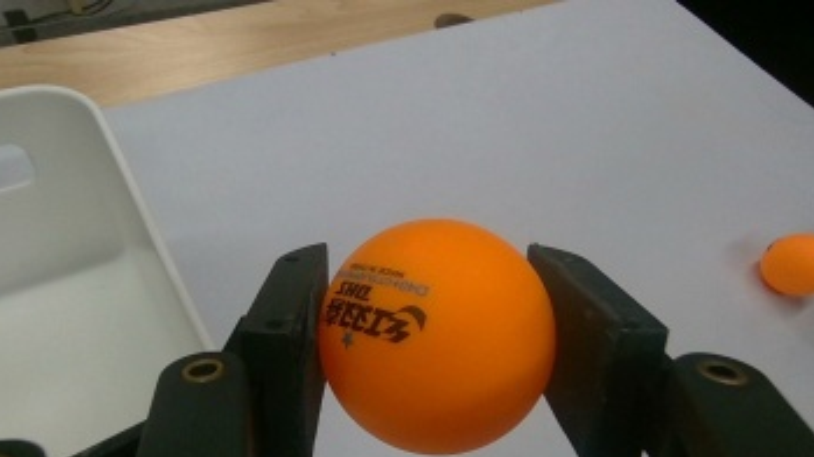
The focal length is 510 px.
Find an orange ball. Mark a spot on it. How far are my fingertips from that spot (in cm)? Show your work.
Where the fingertips would meet: at (420, 288), depth ≈ 11.2 cm
Orange ball: at (803, 259), depth ≈ 31.2 cm
Ahead = object depth - fingertip depth = 31.2 - 11.2 = 20.0 cm
Right of the fingertips ≈ 25.6 cm
Down from the fingertips ≈ -1.4 cm
Straight-line distance = √(ahead² + right² + down²) = √(20.0² + 25.6² + (-1.4)²) = 32.5 cm
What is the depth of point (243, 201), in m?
0.29
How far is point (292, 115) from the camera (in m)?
0.34
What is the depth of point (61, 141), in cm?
20.1
